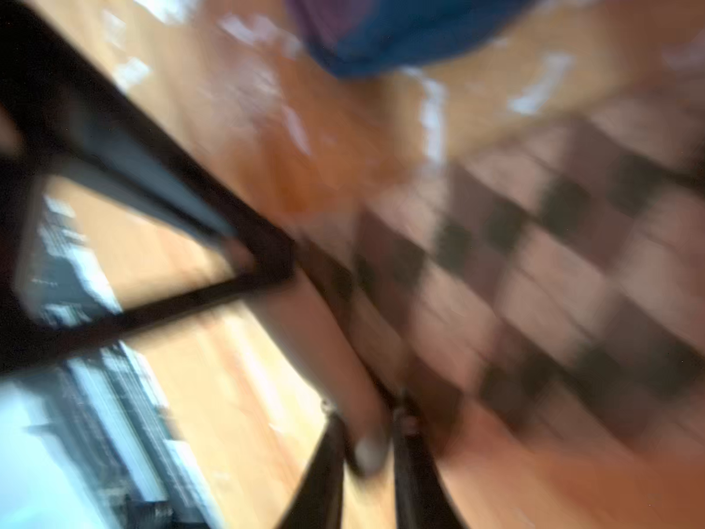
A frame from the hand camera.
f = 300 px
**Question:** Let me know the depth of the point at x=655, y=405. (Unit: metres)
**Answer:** 0.078m.

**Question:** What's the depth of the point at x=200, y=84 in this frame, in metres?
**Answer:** 0.110m.

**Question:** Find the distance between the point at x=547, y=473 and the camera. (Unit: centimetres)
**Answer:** 9.5cm.

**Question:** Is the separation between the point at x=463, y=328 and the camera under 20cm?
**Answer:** Yes.

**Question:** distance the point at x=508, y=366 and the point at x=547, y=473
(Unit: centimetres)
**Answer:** 3.8cm.

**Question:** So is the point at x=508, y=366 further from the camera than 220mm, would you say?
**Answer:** No.

